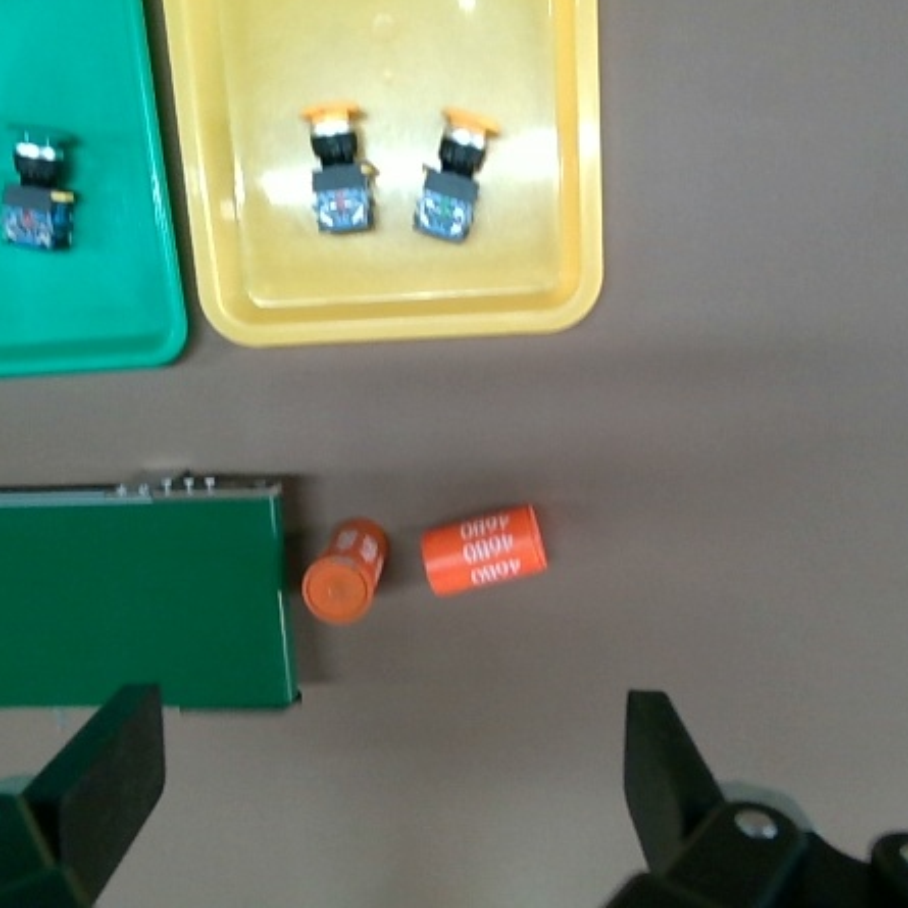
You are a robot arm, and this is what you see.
Q1. position of the orange cylinder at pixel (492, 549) wrt camera, x right, y down, z forward, units mm?
A1. (26, 87, 535)

